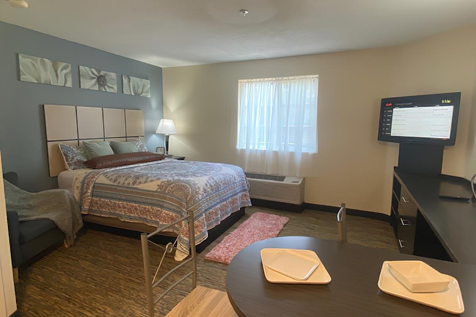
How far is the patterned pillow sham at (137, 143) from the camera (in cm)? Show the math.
Endpoints: (132, 137), (147, 151)
True size ≈ 35.6 cm
Size in the image = √((147 − 132)² + (151 − 137)²) = 21 px
Focal length ≈ 260 px
Depth = focal length × true size ÷ size in the image = 260 × 35.6 ÷ 21 = 440.8 cm
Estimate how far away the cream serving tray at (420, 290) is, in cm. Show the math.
Endpoints: (380, 270), (462, 295)
True size ≈ 28.5 cm
Size in the image = √((462 − 380)² + (295 − 270)²) = 86 px
Depth = focal length × true size ÷ size in the image = 260 × 28.5 ÷ 86 = 86.2 cm
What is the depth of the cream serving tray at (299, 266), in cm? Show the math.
Endpoints: (262, 265), (325, 267)
True size ≈ 24.7 cm
Size in the image = √((325 − 262)² + (267 − 265)²) = 63 px
Depth = focal length × true size ÷ size in the image = 260 × 24.7 ÷ 63 = 101.9 cm
